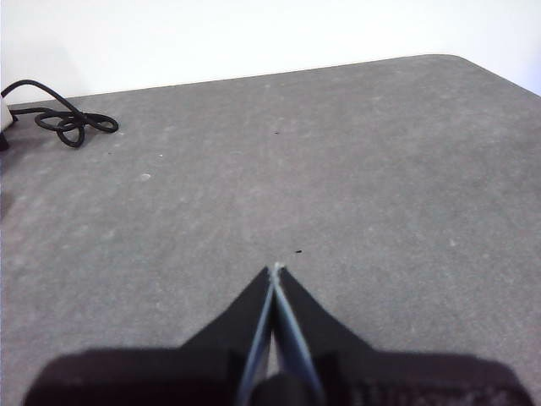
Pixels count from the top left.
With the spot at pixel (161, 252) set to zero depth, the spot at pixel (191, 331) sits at -0.070 m.
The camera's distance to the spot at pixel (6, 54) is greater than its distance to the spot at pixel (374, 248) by 0.374 m.
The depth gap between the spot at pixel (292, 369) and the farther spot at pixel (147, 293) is 0.198 m.
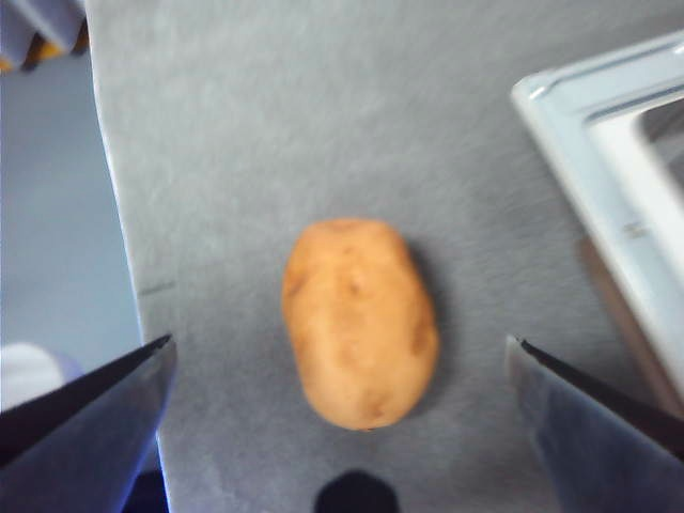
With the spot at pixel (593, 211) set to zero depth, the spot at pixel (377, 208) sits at 0.058 m.
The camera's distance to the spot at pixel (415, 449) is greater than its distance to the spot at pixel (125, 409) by 0.122 m.
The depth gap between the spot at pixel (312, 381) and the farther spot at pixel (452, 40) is 0.107 m.
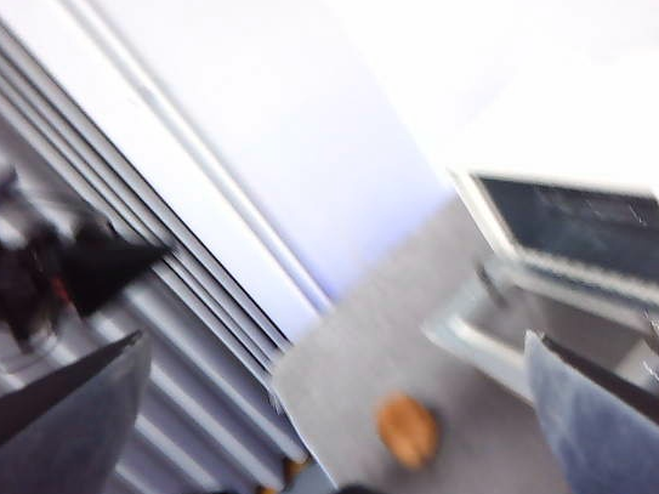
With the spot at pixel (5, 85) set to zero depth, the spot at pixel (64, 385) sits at -1.105 m.
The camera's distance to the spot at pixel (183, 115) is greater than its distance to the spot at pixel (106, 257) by 0.861 m.
